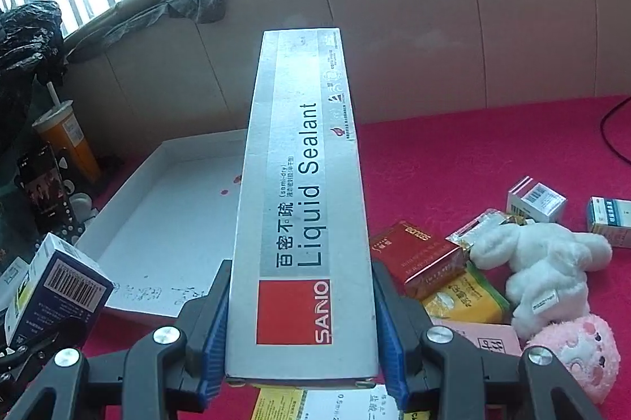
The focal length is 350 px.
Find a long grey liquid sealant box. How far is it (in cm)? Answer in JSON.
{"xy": [301, 312], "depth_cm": 9.4}
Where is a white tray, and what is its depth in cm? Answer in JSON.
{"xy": [163, 235], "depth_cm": 40.5}
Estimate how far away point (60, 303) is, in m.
0.167
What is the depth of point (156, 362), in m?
0.066
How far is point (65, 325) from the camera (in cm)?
16.5
